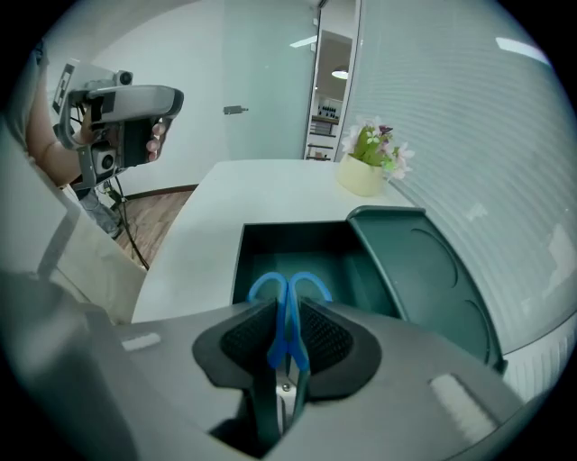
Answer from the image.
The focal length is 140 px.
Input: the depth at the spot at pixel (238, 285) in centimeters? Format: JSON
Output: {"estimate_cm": 11.8}
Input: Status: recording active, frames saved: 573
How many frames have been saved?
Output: 573 frames
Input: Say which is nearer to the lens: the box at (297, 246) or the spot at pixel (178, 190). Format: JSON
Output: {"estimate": "box at (297, 246)"}
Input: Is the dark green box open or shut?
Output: The dark green box is open.
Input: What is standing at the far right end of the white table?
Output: A pot of flowers
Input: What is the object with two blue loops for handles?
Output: A pair of scissors
